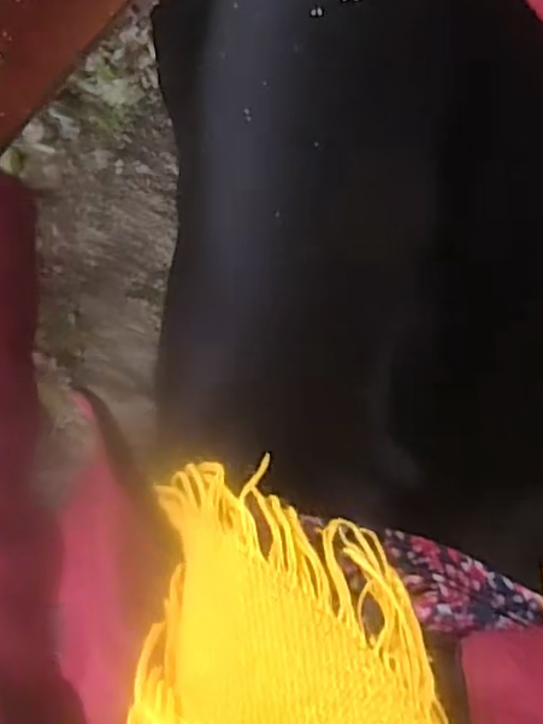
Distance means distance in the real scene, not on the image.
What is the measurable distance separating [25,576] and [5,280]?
11.5 cm

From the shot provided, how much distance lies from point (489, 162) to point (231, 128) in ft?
0.379

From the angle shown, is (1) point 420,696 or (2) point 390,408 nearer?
(1) point 420,696

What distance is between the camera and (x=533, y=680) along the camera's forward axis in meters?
0.228

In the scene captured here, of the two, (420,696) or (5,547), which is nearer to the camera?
(420,696)

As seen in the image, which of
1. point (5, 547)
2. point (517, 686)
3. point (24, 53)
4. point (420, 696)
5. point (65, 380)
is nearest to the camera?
point (420, 696)

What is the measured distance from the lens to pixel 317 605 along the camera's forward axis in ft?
0.565

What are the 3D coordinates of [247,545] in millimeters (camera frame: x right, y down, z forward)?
(-7, 43, 190)

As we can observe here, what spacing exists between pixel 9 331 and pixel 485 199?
20.9cm

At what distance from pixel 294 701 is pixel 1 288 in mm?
206

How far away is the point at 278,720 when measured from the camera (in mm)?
154

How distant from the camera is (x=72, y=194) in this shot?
69.0 centimetres

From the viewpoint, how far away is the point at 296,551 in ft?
0.613

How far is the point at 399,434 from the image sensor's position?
1.072 feet

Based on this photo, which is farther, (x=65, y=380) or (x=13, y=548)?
(x=65, y=380)

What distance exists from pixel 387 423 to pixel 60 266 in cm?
47.9

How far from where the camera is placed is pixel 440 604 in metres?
0.321

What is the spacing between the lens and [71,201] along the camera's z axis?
69.3 cm

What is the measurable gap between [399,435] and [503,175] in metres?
0.118

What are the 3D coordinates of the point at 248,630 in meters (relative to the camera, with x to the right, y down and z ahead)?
(-0.006, 0.057, 0.173)

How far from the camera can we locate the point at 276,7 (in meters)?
0.235

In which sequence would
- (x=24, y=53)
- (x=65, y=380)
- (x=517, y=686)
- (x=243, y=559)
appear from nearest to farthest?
(x=243, y=559), (x=517, y=686), (x=24, y=53), (x=65, y=380)

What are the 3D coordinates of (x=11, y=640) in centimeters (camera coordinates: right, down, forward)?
(-8.5, 8.7, 25.1)
